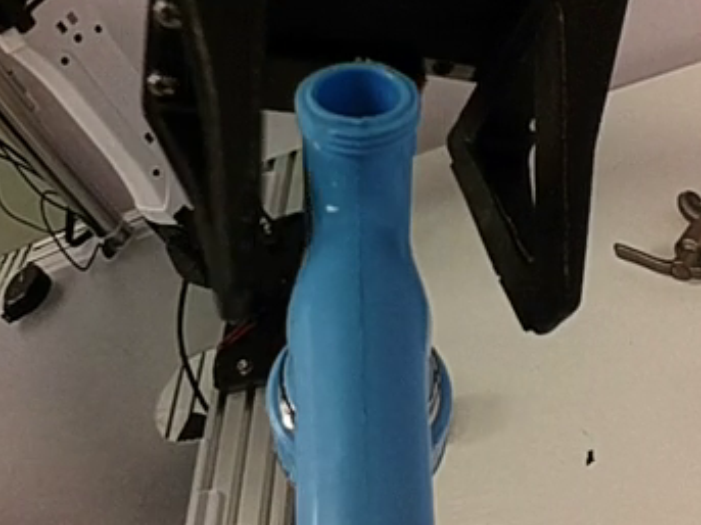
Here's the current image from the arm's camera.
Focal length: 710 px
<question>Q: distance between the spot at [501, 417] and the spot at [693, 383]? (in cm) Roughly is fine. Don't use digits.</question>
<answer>thirteen centimetres</answer>
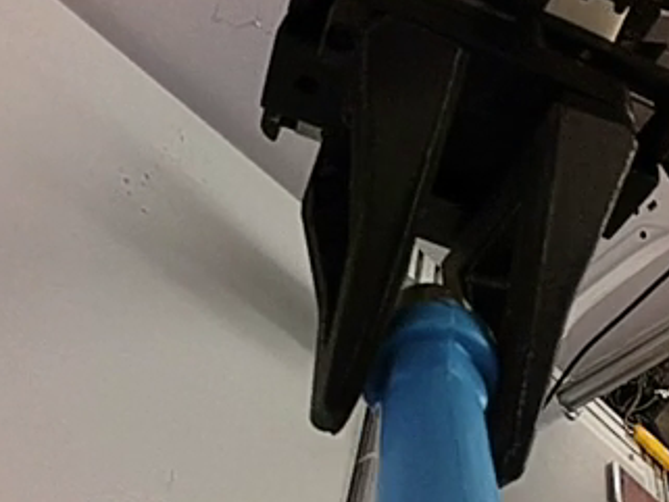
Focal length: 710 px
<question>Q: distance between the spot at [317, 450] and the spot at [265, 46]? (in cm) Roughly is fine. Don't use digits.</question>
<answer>forty centimetres</answer>
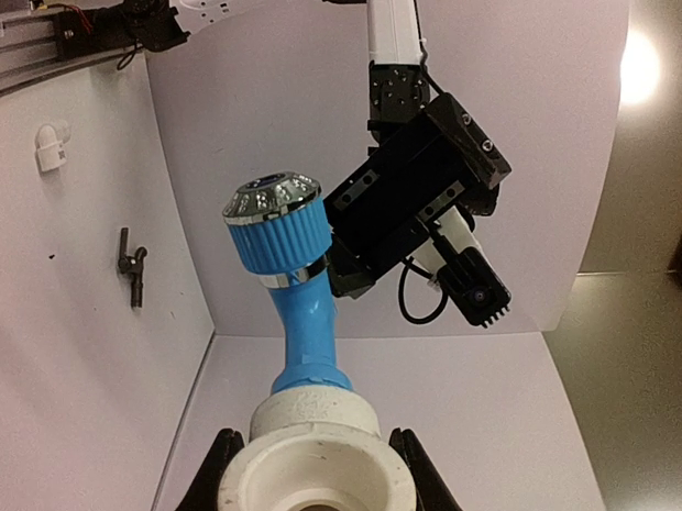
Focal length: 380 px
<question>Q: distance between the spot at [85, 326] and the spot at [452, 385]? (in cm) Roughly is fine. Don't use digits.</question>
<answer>seventy-nine centimetres</answer>
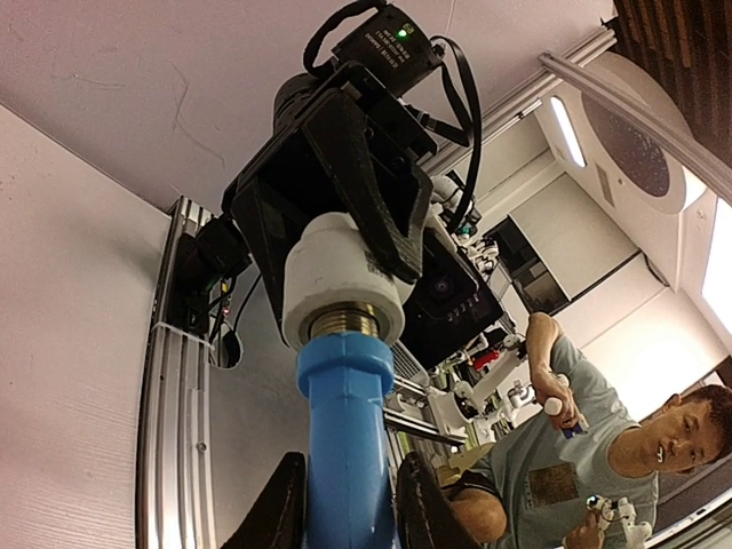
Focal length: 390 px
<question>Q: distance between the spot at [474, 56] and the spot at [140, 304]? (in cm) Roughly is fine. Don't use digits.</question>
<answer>sixty-nine centimetres</answer>
